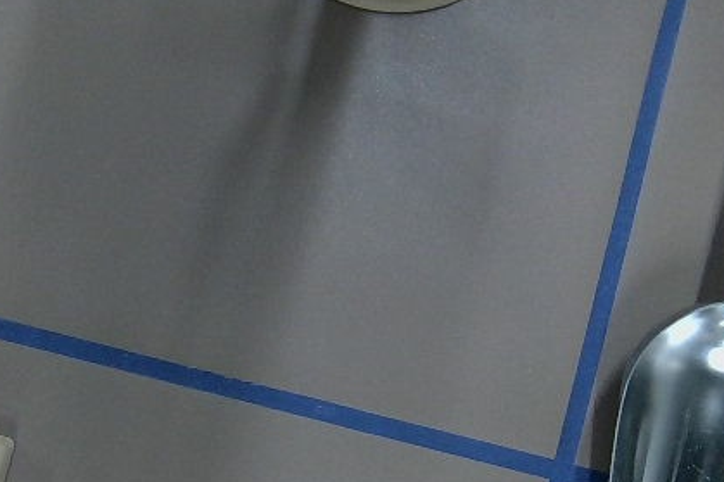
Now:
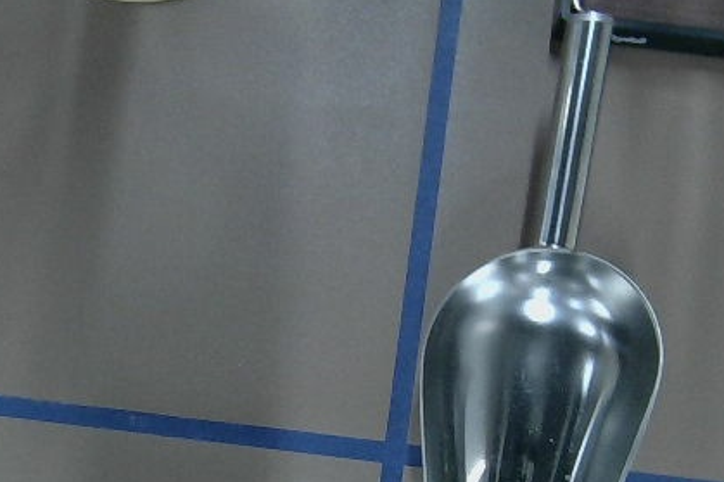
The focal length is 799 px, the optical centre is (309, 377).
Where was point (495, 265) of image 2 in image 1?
[698, 312]
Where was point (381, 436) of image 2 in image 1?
[551, 454]
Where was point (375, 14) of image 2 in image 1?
[591, 59]
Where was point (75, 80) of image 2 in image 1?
[300, 76]
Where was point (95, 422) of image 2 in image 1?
[282, 406]
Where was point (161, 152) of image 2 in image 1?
[375, 158]
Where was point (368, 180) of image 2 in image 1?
[567, 212]
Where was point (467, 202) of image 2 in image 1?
[655, 247]
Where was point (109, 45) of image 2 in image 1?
[337, 48]
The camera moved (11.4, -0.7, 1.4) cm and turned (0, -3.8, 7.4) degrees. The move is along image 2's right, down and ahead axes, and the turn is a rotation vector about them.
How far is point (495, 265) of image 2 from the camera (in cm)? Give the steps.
Same point in image 1: (698, 312)
Lens distortion: small
With the camera's turn undone = (698, 312) rotated by (0, 3.8, -7.4) degrees = (753, 255)
Disparity in x = 753 - 495 = 258 px
Pixels from centre = 753 - 309 = 444 px
Depth = (focal length × move right - pixels from centre × move ahead) / disparity = (799 × 11.4 - 444 × 1.4) / 258 = (9108.6 - 621.6) / 258 = 8487 / 258 = 32.9 cm
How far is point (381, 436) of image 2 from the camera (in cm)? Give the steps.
Same point in image 1: (551, 454)
Lens distortion: small
With the camera's turn undone = (551, 454) rotated by (0, 3.8, -7.4) degrees = (618, 420)
Disparity in x = 618 - 381 = 237 px
Pixels from centre = 618 - 309 = 309 px
Depth = (focal length × move right - pixels from centre × move ahead) / disparity = (799 × 11.4 - 309 × 1.4) / 237 = (9108.6 - 432.6) / 237 = 8676 / 237 = 36.6 cm
